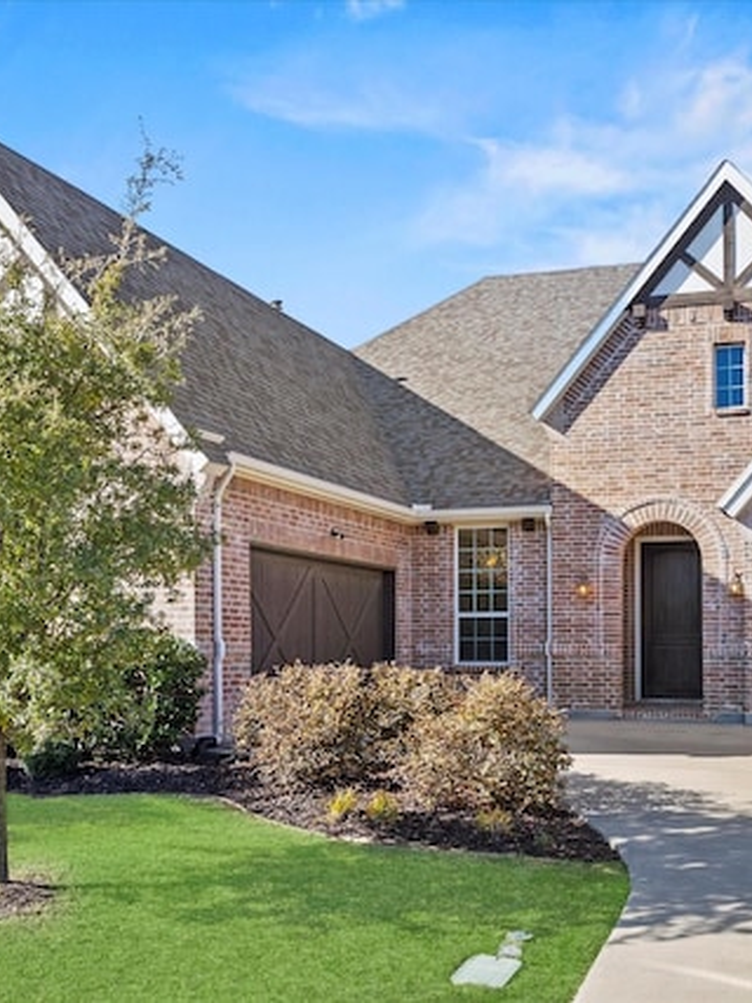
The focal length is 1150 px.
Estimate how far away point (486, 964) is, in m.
5.64
